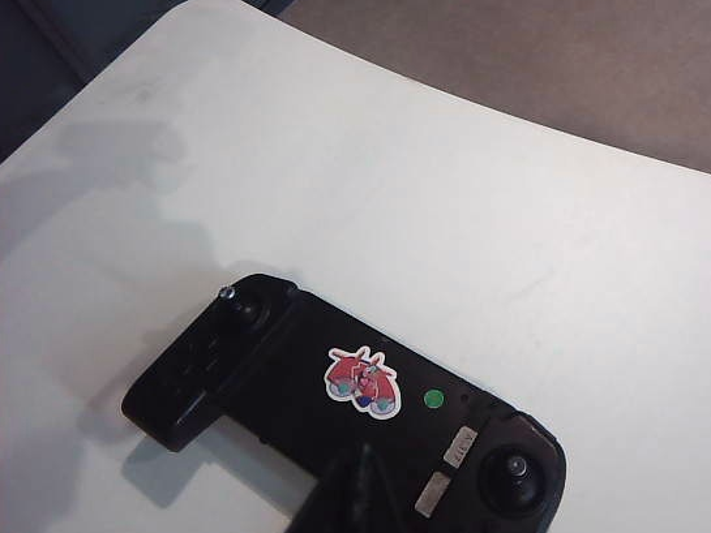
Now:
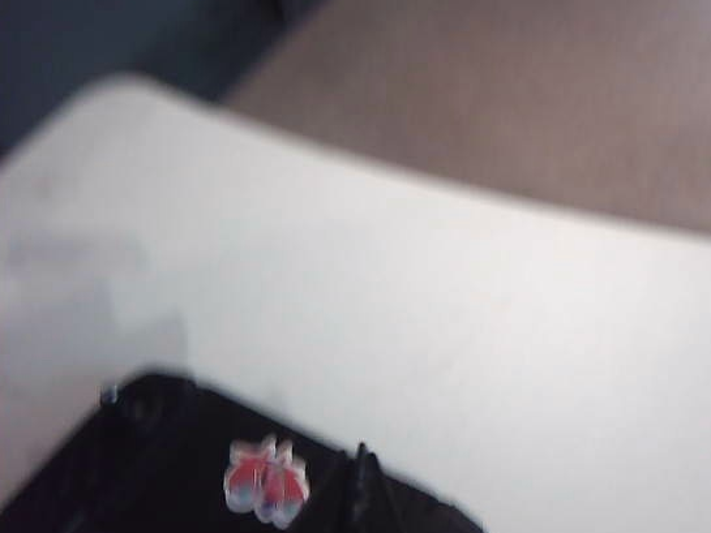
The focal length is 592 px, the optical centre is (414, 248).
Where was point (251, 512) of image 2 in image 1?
[348, 402]
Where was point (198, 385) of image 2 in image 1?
[300, 287]
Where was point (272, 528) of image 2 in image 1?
[367, 417]
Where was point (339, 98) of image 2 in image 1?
[405, 10]
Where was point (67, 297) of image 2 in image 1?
[172, 199]
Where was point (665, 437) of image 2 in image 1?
out of view
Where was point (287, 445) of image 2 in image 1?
[380, 349]
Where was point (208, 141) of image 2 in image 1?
[299, 56]
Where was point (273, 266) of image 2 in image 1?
[362, 185]
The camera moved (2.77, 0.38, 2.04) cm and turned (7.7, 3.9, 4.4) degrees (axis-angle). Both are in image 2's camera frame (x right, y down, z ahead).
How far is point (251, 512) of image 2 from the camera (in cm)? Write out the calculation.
Match in image 1: (348, 402)
Lens distortion: small
Corrected for the turn = (348, 402) rotated by (-7.7, -3.9, -4.4) degrees = (319, 499)
Shift in x = 319 - 251 = 68 px
Pixels from centre = 319 - 414 = -95 px
Depth = (focal length * move right - pixels from centre * move ahead) / shift = (592 * 2.77 - (-95) * 2.04) / 68 = (1639.84 - (-193.8)) / 68 = 1833.64 / 68 = 27.0 cm
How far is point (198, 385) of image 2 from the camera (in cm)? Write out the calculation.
Match in image 1: (300, 287)
Lens distortion: small
Corrected for the turn = (300, 287) rotated by (-7.7, -3.9, -4.4) degrees = (262, 380)
Shift in x = 262 - 198 = 64 px
Pixels from centre = 262 - 414 = -152 px
Depth = (focal length * move right - pixels from centre * move ahead) / shift = (592 * 2.77 - (-152) * 2.04) / 64 = (1639.84 - (-310.08)) / 64 = 1949.92 / 64 = 30.5 cm
